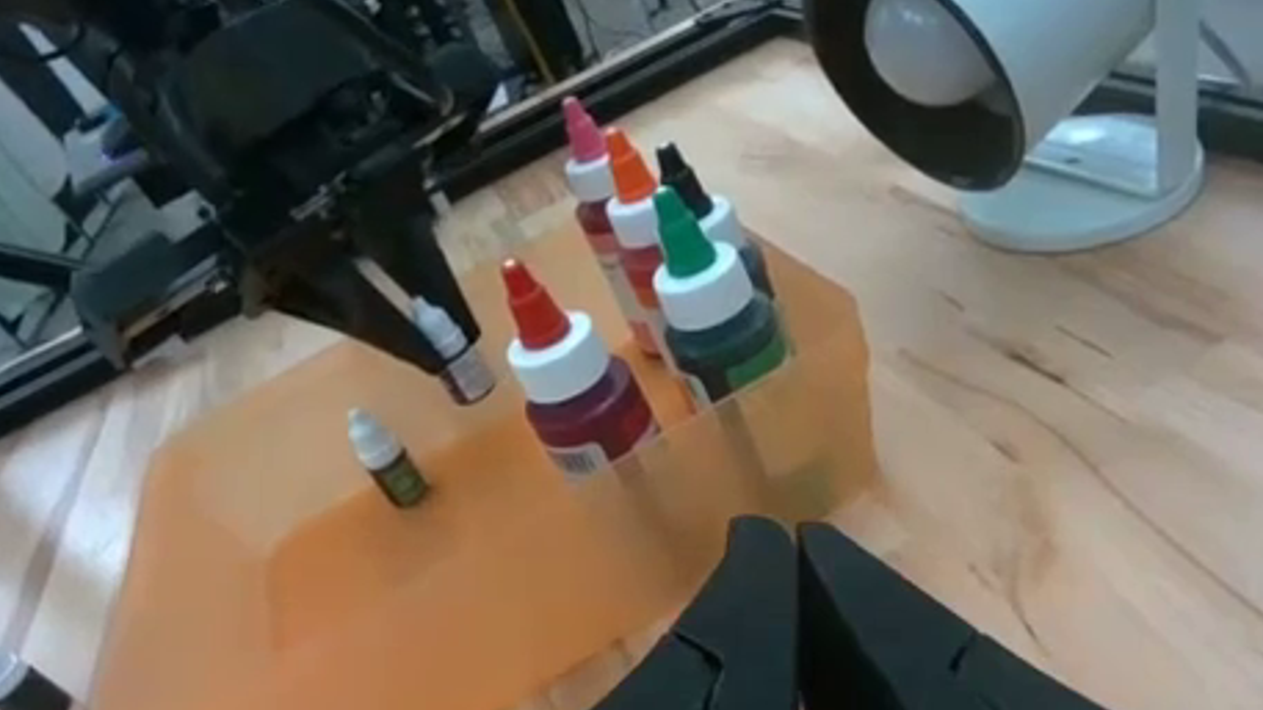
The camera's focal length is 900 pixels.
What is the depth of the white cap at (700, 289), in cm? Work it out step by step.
True size: about 2.7 cm
Edges: (661, 308), (743, 269)
Size in the image = sqrt((743 - 661)^2 + (308 - 269)^2) = 91 px
Distance from the camera = focal length * true size / size in the image = 900 * 2.7 / 91 = 26.7 cm
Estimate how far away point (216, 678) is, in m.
0.307
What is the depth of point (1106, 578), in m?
0.252
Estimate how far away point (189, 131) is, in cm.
31.0
